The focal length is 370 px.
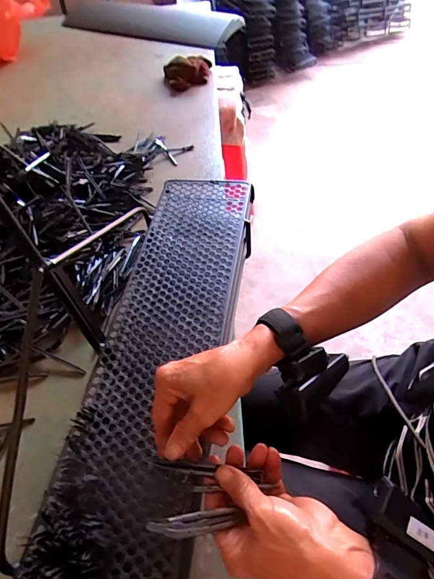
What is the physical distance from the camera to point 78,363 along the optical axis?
0.508 m

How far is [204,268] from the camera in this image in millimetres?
486

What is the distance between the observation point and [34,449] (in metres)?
0.450

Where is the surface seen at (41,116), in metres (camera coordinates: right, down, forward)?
(-0.432, -0.427, 0.897)

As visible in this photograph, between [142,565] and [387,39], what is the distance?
8.235 feet

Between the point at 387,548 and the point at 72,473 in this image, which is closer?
the point at 387,548

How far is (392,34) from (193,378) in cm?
243.7

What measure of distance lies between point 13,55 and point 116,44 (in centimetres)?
30.0

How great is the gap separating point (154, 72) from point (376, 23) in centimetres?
152.3

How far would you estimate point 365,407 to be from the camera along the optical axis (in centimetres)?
46.8

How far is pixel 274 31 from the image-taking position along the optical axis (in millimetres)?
1519

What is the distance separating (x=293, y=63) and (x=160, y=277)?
1.653 metres

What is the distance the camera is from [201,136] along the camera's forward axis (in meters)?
0.781

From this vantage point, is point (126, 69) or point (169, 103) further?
point (126, 69)

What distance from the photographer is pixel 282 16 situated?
1490 millimetres

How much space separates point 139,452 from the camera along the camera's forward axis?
0.361 meters

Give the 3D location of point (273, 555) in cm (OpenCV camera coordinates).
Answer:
(4.0, 18.9, 26.3)

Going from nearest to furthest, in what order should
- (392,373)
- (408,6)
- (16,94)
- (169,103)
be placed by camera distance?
(392,373) → (169,103) → (16,94) → (408,6)

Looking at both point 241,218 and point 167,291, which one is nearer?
point 167,291

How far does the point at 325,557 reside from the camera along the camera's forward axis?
0.827ft

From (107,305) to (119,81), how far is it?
704 millimetres

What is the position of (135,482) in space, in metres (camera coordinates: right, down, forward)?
(-0.076, 0.181, 0.346)

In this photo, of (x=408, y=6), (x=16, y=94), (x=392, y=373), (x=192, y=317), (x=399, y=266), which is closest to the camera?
(x=399, y=266)
